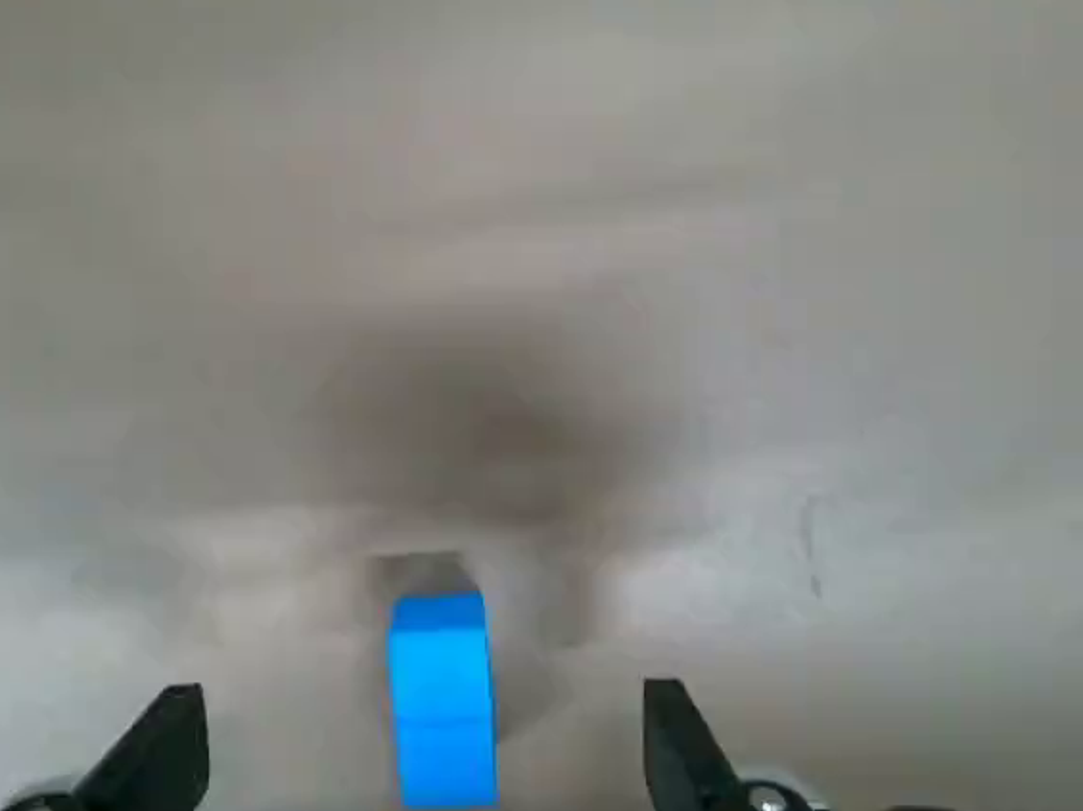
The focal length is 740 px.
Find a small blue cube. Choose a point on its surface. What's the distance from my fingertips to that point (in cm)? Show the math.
Where the fingertips would meet: pixel (431, 685), depth: about 15.6 cm
Small blue cube: pixel (437, 633), depth: about 14.2 cm
Ahead = object depth - fingertip depth = 14.2 - 15.6 = -1.4 cm
Right of the fingertips: about 0.2 cm
Down from the fingertips: about -1.5 cm
Straight-line distance = sqrt(ahead^2 + right^2 + down^2) = sqrt((-1.4)^2 + 0.2^2 + (-1.5)^2) = 2.1 cm
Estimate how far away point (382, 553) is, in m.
0.17
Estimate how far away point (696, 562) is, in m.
0.17
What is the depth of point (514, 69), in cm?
14.9
